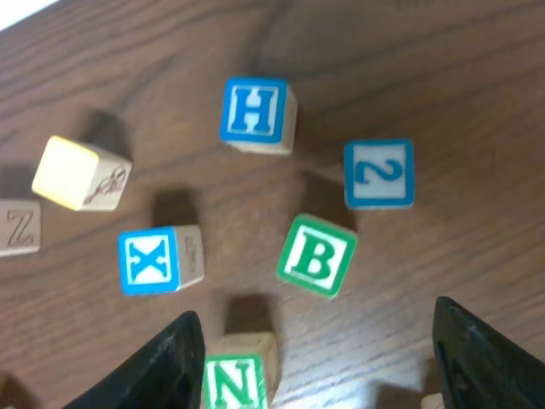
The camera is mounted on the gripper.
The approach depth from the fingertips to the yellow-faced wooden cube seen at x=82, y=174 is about 10 centimetres.
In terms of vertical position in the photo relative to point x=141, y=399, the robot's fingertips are further up.
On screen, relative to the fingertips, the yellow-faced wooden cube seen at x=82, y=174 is higher.
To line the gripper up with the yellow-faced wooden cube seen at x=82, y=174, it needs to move 11 centimetres to the left.
